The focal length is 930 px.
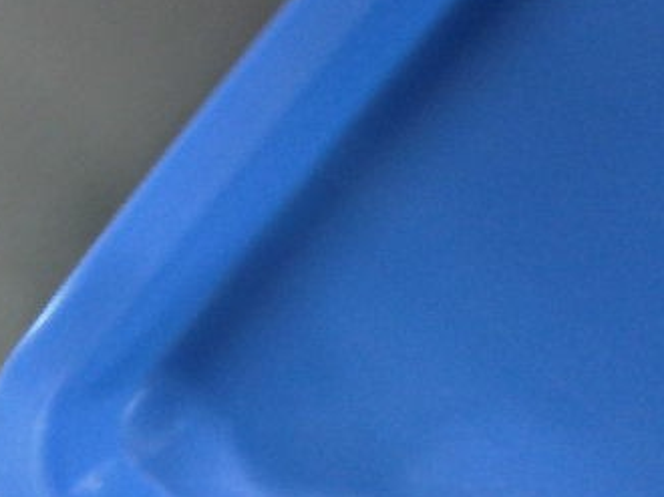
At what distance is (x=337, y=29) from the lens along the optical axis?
0.679 ft

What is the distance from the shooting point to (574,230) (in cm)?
21.8

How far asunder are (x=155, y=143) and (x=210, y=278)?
3.4 centimetres

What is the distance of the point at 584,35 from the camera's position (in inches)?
8.56

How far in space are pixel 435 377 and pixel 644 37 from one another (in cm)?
8.9

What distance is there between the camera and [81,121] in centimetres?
21.7

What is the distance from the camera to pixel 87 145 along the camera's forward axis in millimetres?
217

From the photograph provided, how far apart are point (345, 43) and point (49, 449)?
113 millimetres

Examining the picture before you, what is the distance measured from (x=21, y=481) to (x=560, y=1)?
6.33 inches

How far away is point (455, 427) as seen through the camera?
218mm

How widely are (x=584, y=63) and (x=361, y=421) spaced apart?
0.313 ft

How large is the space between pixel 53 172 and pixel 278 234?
56 mm

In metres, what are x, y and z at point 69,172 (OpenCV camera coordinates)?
(-0.062, -0.018, 0.217)

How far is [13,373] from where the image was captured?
18.6 cm

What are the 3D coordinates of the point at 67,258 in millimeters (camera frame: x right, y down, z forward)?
(-63, 2, 217)

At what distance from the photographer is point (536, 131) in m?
0.217

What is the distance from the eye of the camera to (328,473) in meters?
0.217

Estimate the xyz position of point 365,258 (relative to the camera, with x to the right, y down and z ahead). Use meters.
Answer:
(0.008, 0.002, 0.217)
